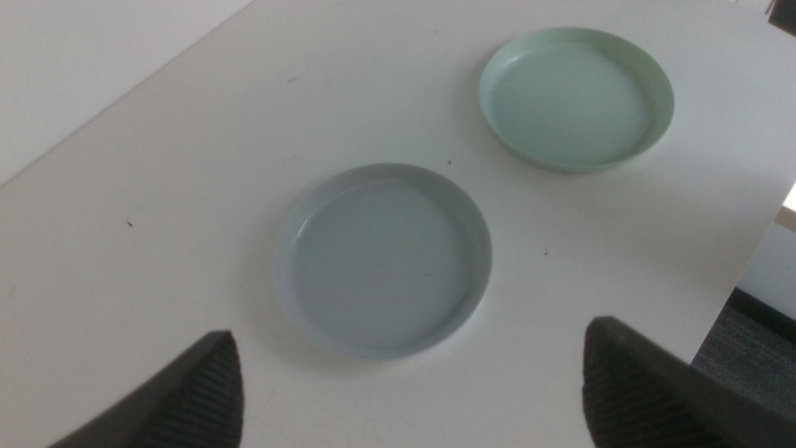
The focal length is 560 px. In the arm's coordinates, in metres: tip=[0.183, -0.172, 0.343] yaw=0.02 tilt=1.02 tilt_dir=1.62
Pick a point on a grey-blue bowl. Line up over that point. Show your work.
Grey-blue bowl: pixel (383, 259)
Going straight down, the gripper lands: below the image
Gap right in the image ≈ -0.037 m
Gap up in the image ≈ 0.226 m
Image right, in the arm's axes = (cos(yaw), sin(yaw)) = (cos(0.02), sin(0.02)) = (1.000, 0.020)
Image up, in the arm's axes = (-sin(yaw), cos(yaw)) = (-0.020, 1.000)
Move = gap right * image right + gap up * image up = -0.037 * (1.000, 0.020) + 0.226 * (-0.020, 1.000) = (-0.042, 0.225) m
Goal = tip + move = (0.183, -0.172) + (-0.042, 0.225) = (0.141, 0.053) m
Distance to move = sqrt((-0.042)^2 + 0.225^2) = 0.229 m
Lined up before moving (within 0.02 m)? 0.229 >= 0.02, so no
